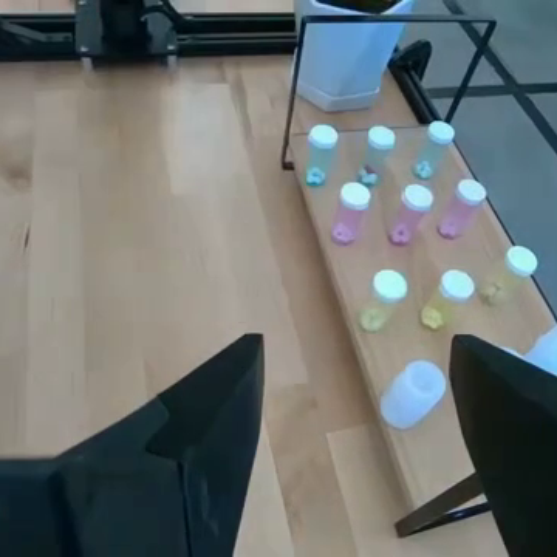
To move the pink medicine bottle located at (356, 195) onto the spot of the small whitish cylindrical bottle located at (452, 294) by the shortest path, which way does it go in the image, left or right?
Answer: right
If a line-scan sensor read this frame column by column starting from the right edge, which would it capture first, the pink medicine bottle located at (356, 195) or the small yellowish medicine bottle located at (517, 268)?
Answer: the small yellowish medicine bottle
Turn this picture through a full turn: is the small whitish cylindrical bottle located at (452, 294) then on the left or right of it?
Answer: right
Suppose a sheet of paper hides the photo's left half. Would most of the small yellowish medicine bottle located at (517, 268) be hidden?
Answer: no
